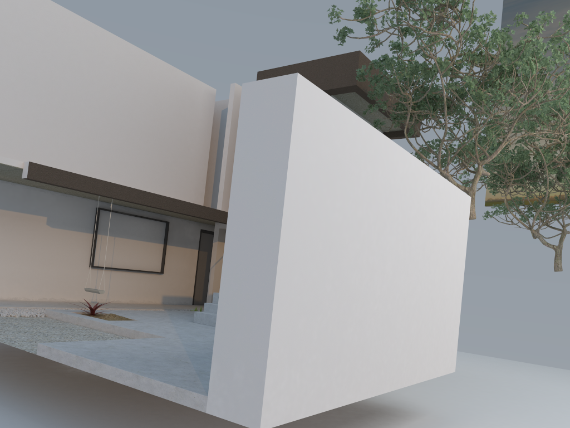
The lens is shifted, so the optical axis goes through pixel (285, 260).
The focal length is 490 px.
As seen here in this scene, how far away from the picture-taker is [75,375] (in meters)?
6.83

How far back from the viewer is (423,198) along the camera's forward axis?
525 cm

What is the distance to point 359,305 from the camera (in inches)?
165

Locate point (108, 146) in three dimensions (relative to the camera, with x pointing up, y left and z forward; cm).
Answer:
(248, 383, 1069)

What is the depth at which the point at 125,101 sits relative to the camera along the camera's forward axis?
36.0 ft

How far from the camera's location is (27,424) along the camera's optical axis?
4.69 m

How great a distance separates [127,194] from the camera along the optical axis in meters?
8.85

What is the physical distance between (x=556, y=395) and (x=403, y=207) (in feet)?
21.9

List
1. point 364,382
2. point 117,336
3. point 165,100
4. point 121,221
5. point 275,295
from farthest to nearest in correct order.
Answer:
point 165,100
point 121,221
point 117,336
point 364,382
point 275,295

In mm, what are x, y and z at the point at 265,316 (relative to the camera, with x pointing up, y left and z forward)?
(-365, 126, 3225)

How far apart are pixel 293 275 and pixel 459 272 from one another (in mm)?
3806

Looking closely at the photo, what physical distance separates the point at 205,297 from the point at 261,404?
10456 mm

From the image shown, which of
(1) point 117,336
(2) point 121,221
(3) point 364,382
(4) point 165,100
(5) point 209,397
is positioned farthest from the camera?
(4) point 165,100

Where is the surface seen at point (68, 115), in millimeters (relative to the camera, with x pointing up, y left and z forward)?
(2919, 4363, 9915)

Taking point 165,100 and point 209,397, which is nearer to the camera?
point 209,397

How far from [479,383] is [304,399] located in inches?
284

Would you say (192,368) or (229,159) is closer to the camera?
(192,368)

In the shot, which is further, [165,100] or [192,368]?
[165,100]

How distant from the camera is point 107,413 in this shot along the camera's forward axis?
5268mm

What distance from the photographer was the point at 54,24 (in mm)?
9560

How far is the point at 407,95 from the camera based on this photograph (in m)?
8.17

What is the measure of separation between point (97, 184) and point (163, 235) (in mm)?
3754

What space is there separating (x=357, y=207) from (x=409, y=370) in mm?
2122
